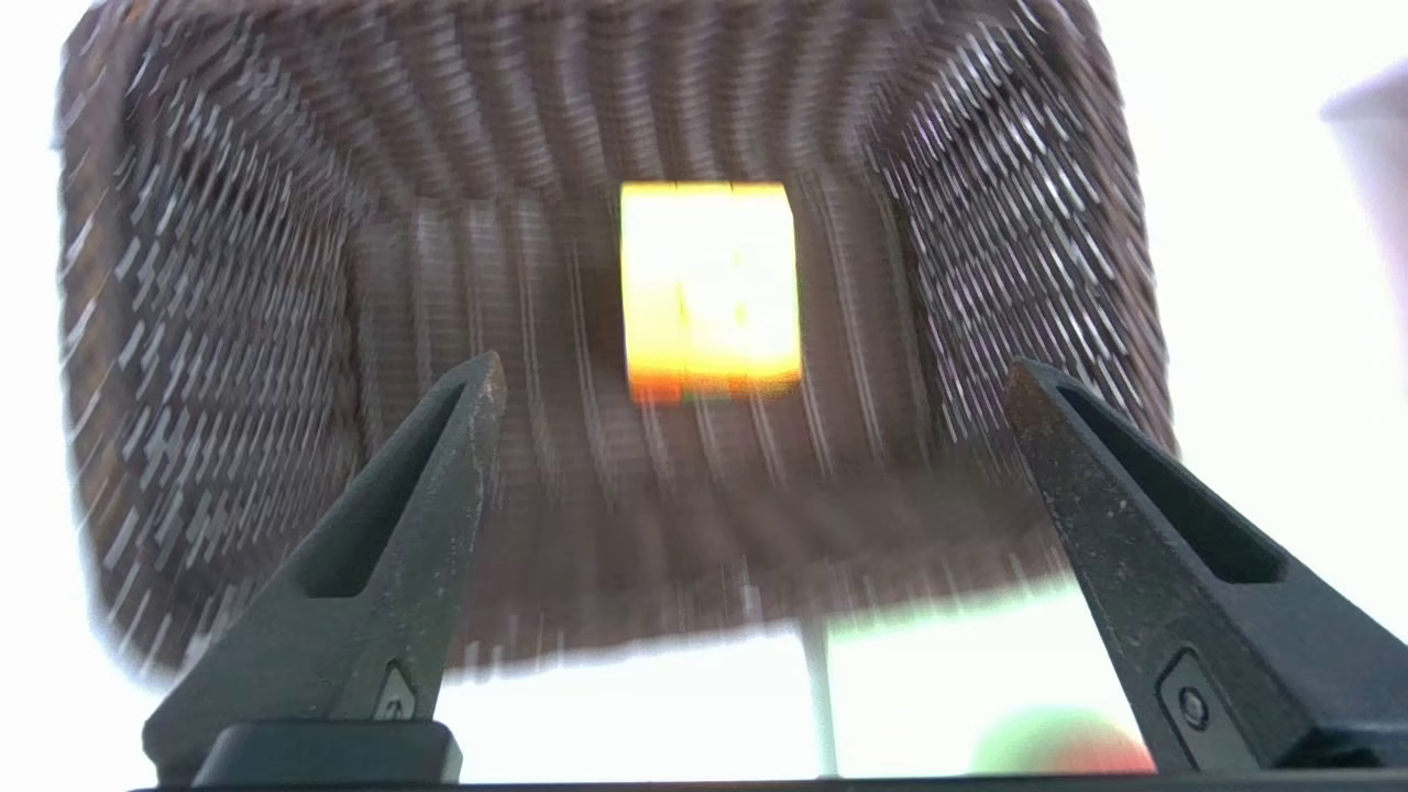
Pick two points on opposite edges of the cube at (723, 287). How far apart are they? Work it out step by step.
Actual span ≈ 6.0 cm
Opposite edges: (622, 293), (797, 283)
Span in pixels = √((797 − 622)² + (293 − 283)²) = 175 px
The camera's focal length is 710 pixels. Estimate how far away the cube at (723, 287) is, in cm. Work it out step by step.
Distance from the camera = focal length × actual span ÷ span in pixels = 710 × 6.0 ÷ 175 = 24.3 cm
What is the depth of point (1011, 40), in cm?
23.6
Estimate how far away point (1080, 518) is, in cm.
9.9
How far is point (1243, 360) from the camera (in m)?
0.33
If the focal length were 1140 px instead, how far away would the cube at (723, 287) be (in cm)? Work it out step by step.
Distance from the camera = focal length × actual span ÷ span in pixels = 1140 × 6.0 ÷ 175 = 39.1 cm
